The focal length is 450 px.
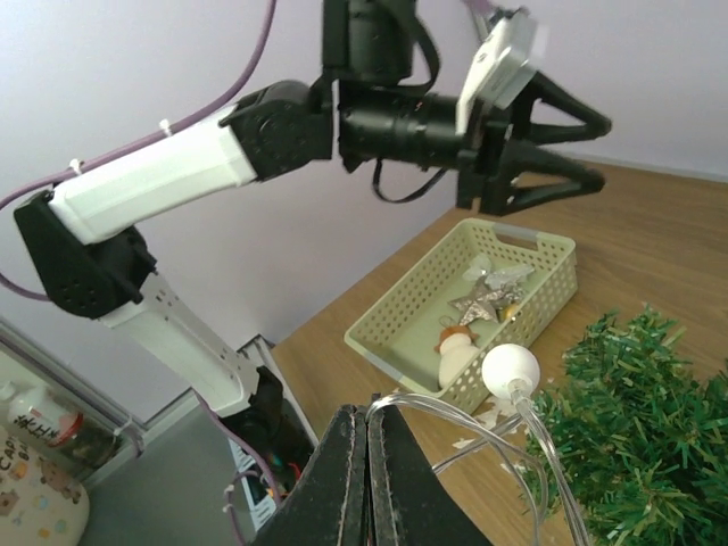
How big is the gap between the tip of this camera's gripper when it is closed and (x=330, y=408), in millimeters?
616

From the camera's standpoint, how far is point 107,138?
665mm

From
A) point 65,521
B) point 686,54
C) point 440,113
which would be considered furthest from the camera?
point 65,521

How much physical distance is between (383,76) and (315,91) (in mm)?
62

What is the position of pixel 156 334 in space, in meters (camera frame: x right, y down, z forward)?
(-0.227, 0.065, 0.480)

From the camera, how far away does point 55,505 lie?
0.687m

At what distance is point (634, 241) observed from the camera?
65.2cm

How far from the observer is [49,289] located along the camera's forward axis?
410 millimetres

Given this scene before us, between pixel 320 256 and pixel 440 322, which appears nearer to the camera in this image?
pixel 440 322

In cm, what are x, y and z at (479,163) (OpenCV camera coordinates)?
(8.2, -8.0, 31.9)

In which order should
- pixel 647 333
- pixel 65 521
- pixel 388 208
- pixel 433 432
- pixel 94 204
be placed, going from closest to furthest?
1. pixel 647 333
2. pixel 94 204
3. pixel 433 432
4. pixel 65 521
5. pixel 388 208

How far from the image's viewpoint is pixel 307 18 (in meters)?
0.744

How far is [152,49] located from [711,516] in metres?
0.790

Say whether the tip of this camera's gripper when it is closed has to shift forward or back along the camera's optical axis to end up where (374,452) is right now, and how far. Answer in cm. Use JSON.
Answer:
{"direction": "back", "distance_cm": 2.4}

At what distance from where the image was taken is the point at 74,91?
0.626 meters

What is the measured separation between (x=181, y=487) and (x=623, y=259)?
763 millimetres

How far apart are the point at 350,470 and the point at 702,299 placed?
2.048 feet

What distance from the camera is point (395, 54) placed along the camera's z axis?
1.057 ft

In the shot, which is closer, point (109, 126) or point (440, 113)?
point (440, 113)

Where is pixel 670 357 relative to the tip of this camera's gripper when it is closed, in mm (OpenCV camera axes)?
(151, 8, 123)

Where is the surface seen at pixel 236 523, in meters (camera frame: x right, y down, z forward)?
(-0.177, 0.340, 0.602)

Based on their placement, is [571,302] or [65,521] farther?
[65,521]

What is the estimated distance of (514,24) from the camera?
262 millimetres

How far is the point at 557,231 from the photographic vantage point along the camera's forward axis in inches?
29.21

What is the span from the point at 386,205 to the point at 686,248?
532 millimetres

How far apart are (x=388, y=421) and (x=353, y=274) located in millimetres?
882

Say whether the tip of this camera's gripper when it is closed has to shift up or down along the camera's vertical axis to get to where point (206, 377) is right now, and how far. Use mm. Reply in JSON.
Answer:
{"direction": "down", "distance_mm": 88}
